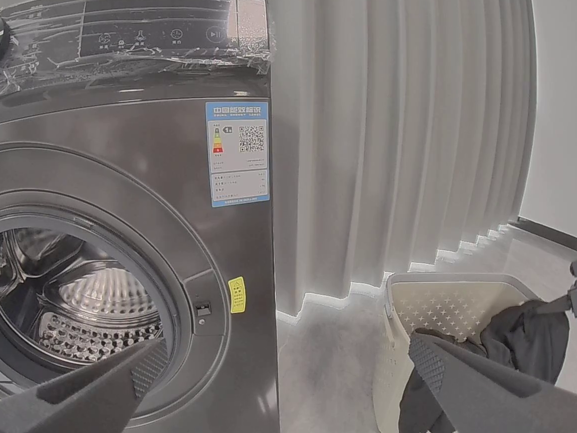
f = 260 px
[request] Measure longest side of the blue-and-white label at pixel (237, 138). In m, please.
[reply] 0.109 metres
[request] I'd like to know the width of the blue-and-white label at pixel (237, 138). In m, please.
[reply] 0.063 metres
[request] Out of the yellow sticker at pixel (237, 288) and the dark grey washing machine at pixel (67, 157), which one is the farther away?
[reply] the yellow sticker
